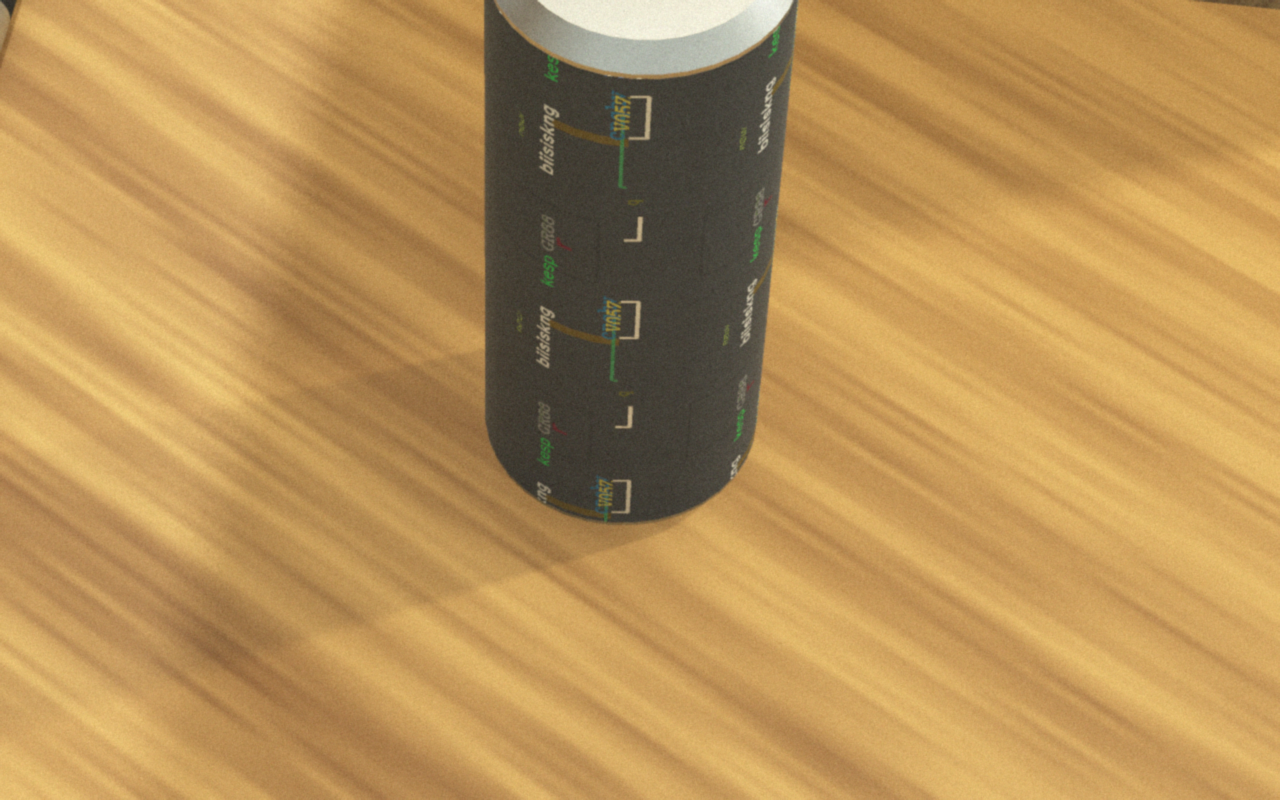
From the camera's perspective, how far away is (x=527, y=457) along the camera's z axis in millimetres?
661

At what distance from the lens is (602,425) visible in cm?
64.3

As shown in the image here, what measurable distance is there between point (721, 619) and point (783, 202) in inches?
4.14

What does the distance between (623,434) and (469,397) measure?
5.5 centimetres

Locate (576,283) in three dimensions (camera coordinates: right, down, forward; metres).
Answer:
(-0.011, -0.020, 0.612)

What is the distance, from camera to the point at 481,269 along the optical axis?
710 millimetres

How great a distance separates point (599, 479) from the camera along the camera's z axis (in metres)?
0.656

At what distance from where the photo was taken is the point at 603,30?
567 mm

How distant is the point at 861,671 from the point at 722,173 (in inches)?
4.38

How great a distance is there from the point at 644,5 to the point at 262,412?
15.2cm

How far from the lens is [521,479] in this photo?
66.9cm

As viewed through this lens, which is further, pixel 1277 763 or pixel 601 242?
pixel 1277 763

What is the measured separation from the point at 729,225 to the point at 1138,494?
12.1 cm

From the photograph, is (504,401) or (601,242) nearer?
(601,242)

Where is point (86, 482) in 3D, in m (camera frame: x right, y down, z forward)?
(-0.107, 0.016, 0.674)

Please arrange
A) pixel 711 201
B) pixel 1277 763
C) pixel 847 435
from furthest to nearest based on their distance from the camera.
pixel 847 435, pixel 1277 763, pixel 711 201

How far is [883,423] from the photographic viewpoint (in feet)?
2.261

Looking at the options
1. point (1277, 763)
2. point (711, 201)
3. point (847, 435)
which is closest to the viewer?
point (711, 201)

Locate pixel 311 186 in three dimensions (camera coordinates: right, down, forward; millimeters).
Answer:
(-68, -44, 722)

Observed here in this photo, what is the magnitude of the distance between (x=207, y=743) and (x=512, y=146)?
5.03 inches

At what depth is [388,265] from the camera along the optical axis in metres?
0.710

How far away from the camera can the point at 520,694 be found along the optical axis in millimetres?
648
